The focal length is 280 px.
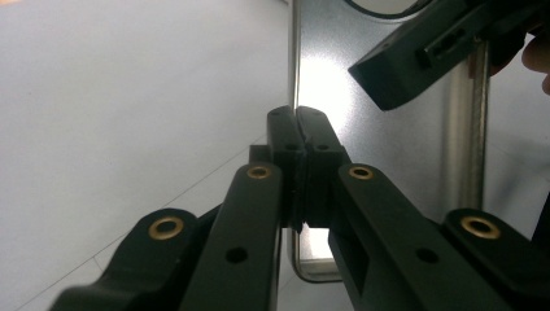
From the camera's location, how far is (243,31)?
31.5 cm

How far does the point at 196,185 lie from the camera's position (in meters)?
0.203

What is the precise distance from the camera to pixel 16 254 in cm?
16.5

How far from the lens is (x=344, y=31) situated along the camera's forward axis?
144 mm

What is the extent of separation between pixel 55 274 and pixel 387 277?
0.190 m

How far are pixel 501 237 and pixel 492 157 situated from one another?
0.801ft

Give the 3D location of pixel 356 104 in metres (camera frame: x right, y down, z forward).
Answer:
(0.040, -0.026, 0.140)

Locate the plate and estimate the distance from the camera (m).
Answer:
[389,156], 0.142 m

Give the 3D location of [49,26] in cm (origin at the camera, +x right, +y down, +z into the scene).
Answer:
(-22.7, -13.0, 28.2)

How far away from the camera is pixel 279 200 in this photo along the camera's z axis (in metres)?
0.069

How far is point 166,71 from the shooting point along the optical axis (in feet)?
0.870

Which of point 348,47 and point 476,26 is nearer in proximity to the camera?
point 476,26

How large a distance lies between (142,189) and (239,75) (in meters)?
0.140

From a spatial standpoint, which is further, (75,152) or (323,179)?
(75,152)

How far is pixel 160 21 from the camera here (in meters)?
0.308

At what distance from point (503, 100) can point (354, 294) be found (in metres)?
0.336

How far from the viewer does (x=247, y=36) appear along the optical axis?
0.310 m

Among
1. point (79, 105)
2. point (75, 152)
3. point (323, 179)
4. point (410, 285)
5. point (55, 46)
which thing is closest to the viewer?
point (410, 285)
